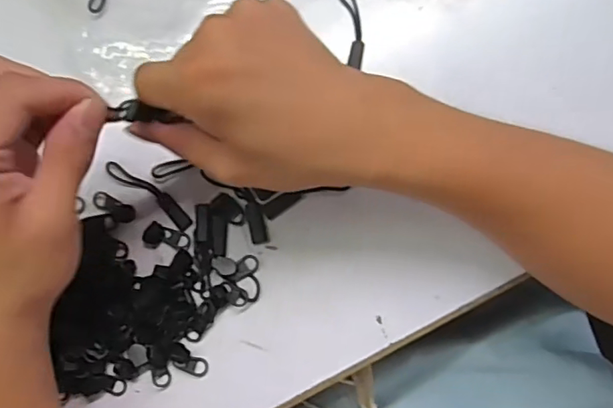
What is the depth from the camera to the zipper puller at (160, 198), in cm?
31.7
